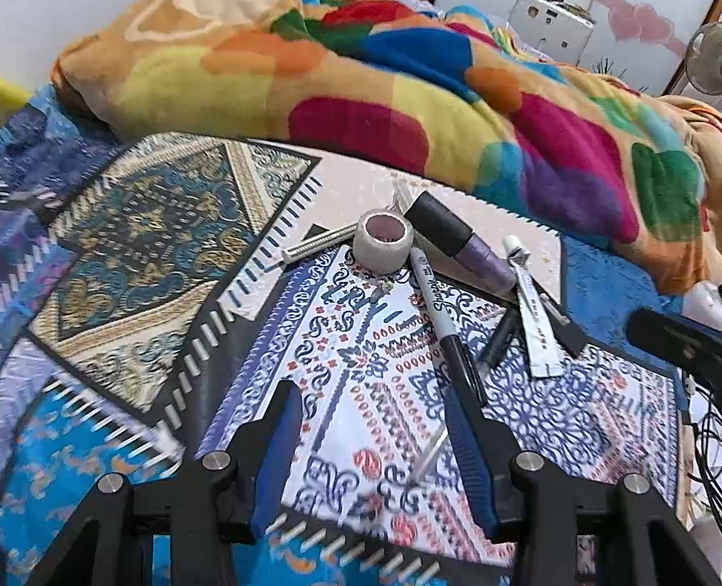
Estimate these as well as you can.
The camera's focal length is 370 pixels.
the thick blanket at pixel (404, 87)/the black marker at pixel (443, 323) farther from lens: thick blanket
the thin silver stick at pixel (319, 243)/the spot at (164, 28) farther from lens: spot at (164, 28)
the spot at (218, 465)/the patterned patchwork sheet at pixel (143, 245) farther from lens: patterned patchwork sheet at pixel (143, 245)
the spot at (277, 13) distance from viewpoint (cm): 39.0
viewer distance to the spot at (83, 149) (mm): 280
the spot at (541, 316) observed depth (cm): 23.7
